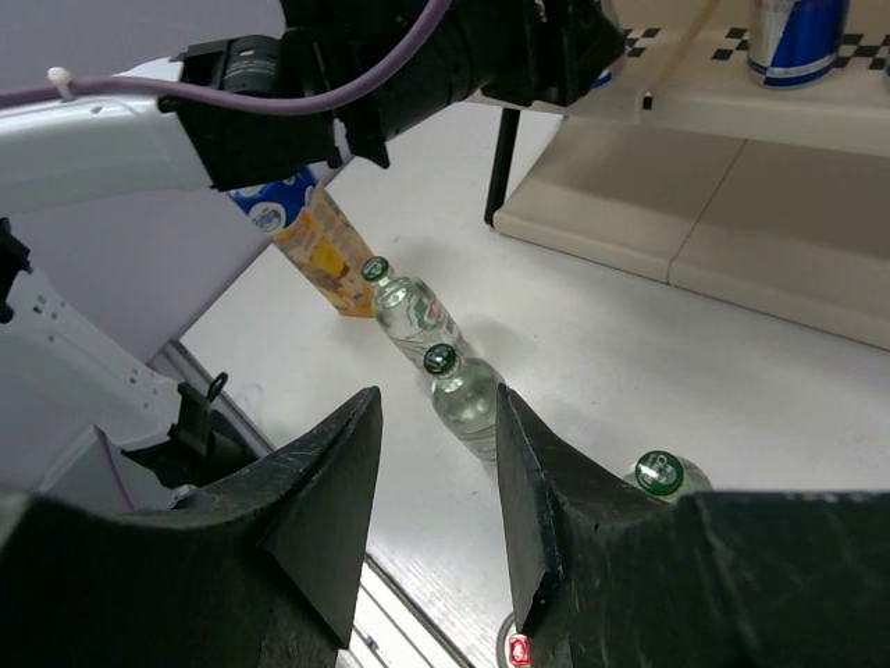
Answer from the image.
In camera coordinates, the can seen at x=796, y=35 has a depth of 32.2 cm.
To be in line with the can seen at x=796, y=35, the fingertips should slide 20.6 cm to the right.
